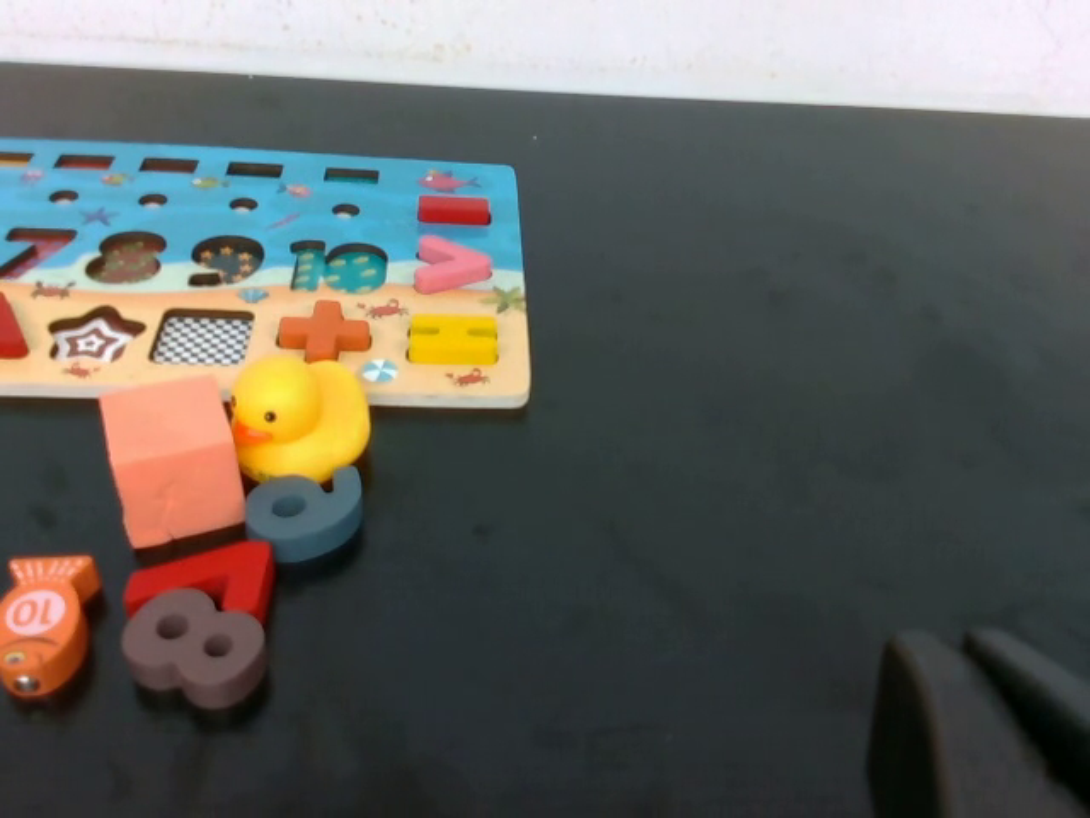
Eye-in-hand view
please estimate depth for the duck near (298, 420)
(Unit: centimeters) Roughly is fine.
It's roughly 30 cm from the lens.
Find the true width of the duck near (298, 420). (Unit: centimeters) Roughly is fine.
It measures about 4 cm.
